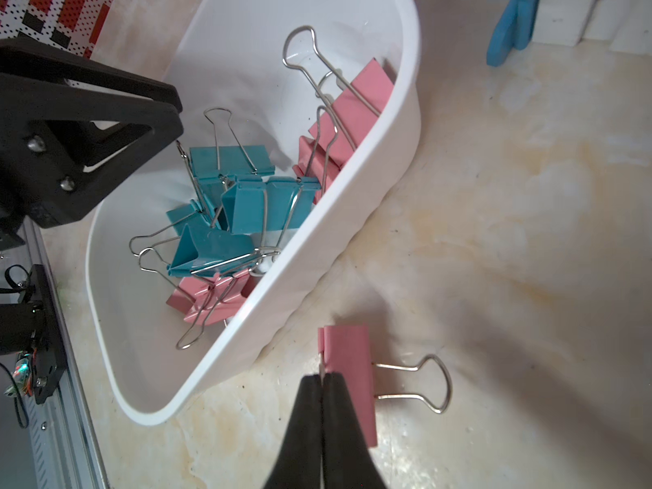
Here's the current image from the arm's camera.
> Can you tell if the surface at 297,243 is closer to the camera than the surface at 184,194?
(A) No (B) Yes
(B) Yes
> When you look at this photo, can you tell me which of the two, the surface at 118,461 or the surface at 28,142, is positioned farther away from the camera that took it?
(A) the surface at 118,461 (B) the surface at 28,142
(A) the surface at 118,461
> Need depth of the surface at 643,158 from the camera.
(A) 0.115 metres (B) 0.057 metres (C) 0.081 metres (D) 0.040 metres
(A) 0.115 metres
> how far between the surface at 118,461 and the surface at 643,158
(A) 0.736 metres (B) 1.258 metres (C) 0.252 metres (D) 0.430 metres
(D) 0.430 metres
